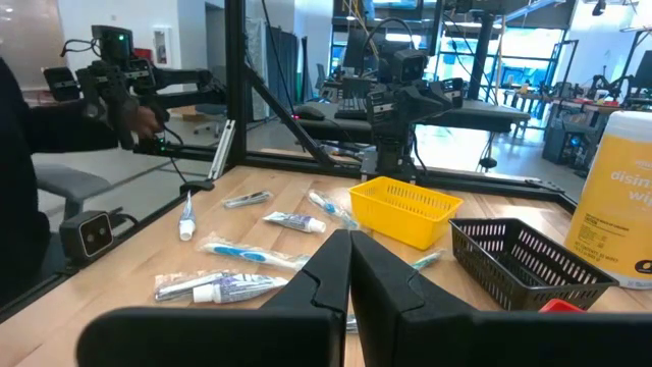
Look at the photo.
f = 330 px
**Check which of pixel [217, 241] and pixel [134, 275] is farther from the camera. Answer in a sentence.**
Between pixel [217, 241] and pixel [134, 275], the one lying at greater depth is pixel [217, 241].

**Check which of pixel [508, 253] and pixel [572, 278] is farther from the camera. Answer in a sentence.**
Between pixel [508, 253] and pixel [572, 278], the one lying at greater depth is pixel [508, 253].

**Check which of pixel [197, 274] and pixel [333, 40] is farther from the camera. Answer in a sentence.**
Between pixel [197, 274] and pixel [333, 40], the one lying at greater depth is pixel [333, 40].

**How far off is pixel [197, 274] from pixel [147, 31]? In centimetres, please. Round it. Tell me briefly.**
Straight-line distance, pixel [147, 31] to pixel [197, 274]: 446 centimeters.

**how far is pixel [134, 275] from pixel [572, 278] in real life
In centimetres, please. Round it. Answer in a sentence.**
In the real scene, pixel [572, 278] and pixel [134, 275] are separated by 51 centimeters, point to point.

